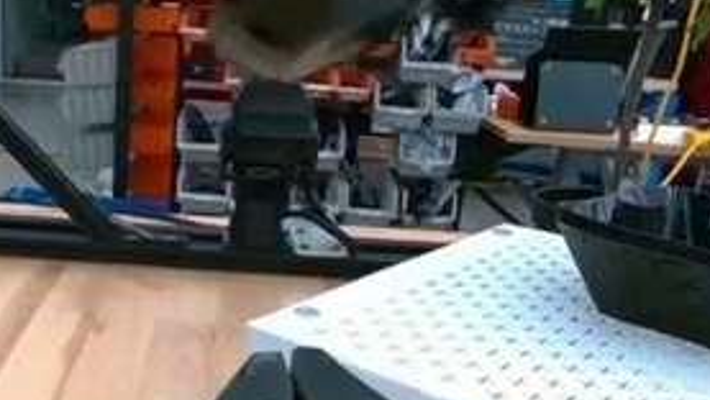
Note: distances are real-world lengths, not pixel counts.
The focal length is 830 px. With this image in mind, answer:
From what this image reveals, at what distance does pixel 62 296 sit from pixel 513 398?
495 mm

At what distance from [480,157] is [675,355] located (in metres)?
2.299

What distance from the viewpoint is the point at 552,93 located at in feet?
7.945

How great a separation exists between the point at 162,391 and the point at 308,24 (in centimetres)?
29.0

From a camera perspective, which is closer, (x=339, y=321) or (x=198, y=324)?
(x=339, y=321)

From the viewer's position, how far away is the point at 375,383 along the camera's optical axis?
0.879 feet

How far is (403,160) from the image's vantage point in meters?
2.477

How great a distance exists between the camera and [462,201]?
2.694 metres

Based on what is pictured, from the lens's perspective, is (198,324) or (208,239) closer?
(198,324)

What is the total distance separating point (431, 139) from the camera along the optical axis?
96.86 inches

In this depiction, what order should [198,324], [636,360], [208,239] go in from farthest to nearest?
[208,239] → [198,324] → [636,360]

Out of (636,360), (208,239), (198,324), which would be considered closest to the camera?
(636,360)

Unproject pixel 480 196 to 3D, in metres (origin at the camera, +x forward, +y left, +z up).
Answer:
(2.746, -0.382, 0.009)

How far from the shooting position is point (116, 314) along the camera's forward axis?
2.090 ft

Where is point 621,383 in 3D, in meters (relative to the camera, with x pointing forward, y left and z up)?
(0.282, -0.084, -0.059)

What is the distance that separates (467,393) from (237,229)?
54.2cm

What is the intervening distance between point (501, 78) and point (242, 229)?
182.7 cm

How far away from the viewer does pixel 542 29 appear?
2.525 metres

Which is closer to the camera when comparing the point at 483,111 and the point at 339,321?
the point at 339,321

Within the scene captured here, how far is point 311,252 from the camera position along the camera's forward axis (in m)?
0.790

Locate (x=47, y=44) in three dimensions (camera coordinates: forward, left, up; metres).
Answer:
(4.751, 1.847, 0.940)

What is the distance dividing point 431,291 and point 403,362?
0.078 m

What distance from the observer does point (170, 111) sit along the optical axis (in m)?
2.563
